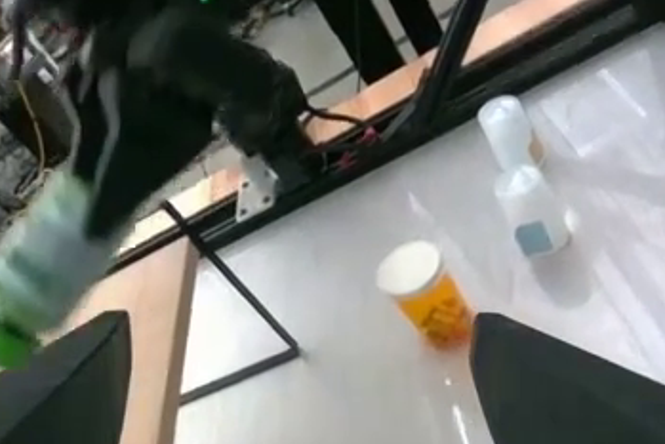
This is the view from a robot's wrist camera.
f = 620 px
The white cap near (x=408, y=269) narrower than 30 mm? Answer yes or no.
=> No
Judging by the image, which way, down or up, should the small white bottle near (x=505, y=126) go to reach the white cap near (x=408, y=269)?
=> Down
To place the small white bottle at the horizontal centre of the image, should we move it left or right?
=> Left
